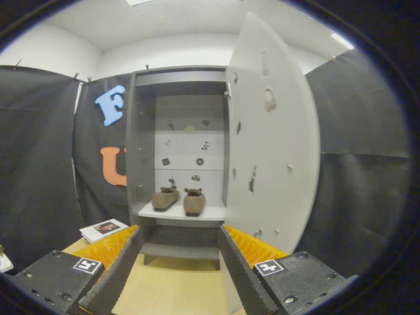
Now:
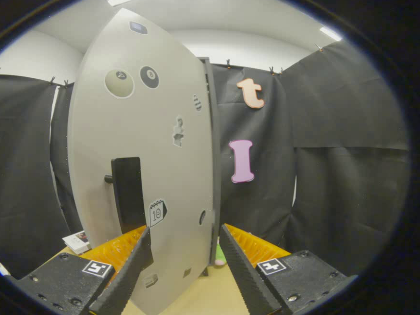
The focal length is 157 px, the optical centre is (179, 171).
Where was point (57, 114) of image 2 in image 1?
[80, 109]
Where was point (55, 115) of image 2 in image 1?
[77, 111]
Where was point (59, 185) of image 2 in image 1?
[80, 178]
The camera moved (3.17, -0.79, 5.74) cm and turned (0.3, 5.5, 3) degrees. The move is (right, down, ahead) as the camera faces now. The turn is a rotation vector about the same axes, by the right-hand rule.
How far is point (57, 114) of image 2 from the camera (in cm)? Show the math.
In image 1: (80, 109)
Lens distortion: too large to triangulate
Depth ≈ 90.5 cm
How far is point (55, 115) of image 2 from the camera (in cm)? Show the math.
In image 1: (77, 111)
Lens distortion: too large to triangulate
Depth ≈ 90.1 cm
